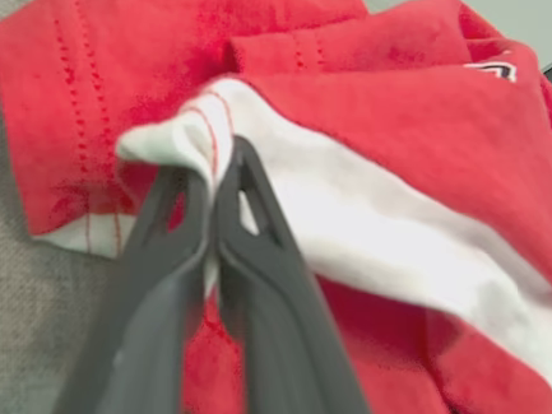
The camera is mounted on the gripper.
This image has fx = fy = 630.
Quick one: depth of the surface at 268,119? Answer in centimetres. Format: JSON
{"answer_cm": 10.6}
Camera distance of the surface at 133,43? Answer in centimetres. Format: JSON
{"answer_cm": 11.8}
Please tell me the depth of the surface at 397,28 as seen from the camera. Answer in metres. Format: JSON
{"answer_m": 0.153}
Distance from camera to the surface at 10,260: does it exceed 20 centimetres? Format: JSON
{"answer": false}
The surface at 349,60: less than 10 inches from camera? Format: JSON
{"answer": true}
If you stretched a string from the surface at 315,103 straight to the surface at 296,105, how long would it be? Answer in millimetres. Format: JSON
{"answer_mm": 5}
